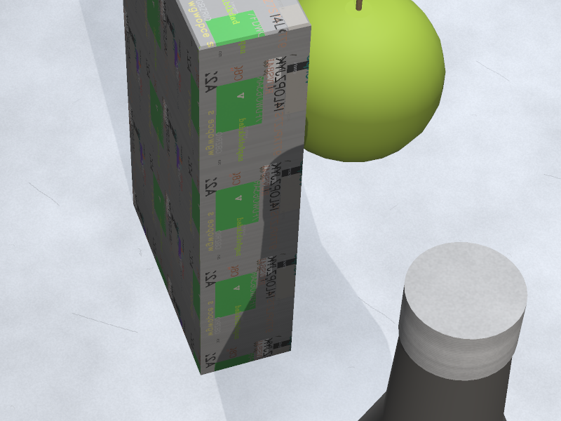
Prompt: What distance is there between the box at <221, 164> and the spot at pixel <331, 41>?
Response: roughly 14 centimeters

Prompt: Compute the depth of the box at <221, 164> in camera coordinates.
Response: roughly 58 centimeters

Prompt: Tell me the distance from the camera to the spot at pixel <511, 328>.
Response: roughly 41 centimeters

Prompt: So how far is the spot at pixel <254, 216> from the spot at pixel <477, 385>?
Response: roughly 20 centimeters

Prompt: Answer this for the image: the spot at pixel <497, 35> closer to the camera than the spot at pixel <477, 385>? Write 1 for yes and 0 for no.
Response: 0

